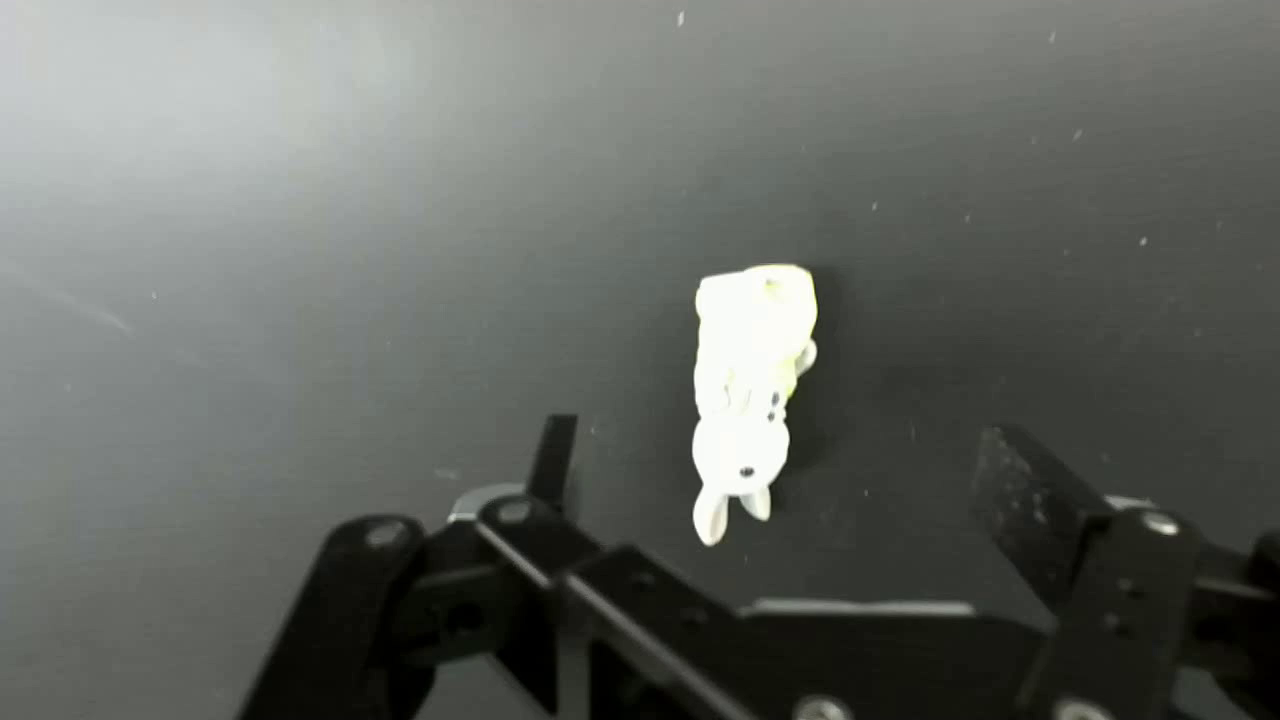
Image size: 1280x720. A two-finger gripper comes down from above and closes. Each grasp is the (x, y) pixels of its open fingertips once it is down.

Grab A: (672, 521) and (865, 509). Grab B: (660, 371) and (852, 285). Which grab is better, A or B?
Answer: B

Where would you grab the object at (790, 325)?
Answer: [[669, 408], [816, 415]]

